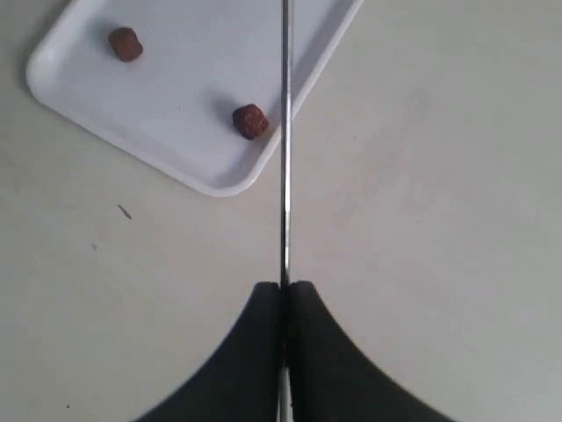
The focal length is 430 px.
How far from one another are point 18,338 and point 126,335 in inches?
2.93

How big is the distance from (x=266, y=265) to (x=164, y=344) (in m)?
0.09

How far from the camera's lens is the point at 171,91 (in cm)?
33.1

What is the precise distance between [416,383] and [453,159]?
0.526 feet

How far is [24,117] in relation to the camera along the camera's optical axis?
33.1 centimetres

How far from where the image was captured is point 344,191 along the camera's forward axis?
0.32 m

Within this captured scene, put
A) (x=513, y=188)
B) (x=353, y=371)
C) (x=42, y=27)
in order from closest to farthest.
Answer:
1. (x=353, y=371)
2. (x=513, y=188)
3. (x=42, y=27)

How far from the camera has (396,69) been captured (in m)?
0.34

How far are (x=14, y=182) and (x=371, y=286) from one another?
0.27 meters

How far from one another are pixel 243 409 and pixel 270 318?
3.2cm

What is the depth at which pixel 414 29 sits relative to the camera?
342 millimetres

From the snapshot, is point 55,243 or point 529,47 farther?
point 529,47

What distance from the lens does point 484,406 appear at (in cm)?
29.2

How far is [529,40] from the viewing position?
1.116ft

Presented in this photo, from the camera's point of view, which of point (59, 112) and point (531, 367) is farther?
point (59, 112)

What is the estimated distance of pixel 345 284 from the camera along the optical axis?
1.007 ft

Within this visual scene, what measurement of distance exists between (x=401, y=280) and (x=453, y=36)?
193 mm

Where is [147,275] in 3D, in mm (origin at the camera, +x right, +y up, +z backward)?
(-94, -58, -309)

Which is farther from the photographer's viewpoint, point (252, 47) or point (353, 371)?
point (252, 47)

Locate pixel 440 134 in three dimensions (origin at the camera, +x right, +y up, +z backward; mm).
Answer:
(120, 44, -326)

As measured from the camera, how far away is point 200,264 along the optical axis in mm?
310

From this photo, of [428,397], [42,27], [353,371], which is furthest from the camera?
[42,27]

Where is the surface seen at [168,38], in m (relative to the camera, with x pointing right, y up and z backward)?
(-0.087, 0.121, -0.339)
